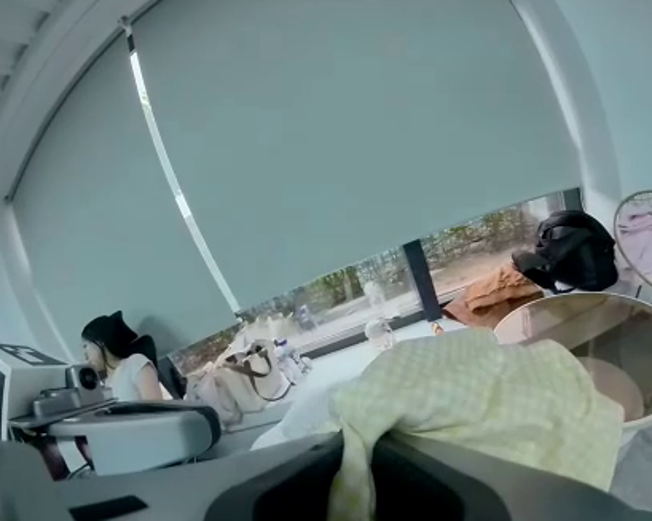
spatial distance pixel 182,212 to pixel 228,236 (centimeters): 26
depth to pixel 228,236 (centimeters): 106
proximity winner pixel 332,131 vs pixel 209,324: pixel 332,131
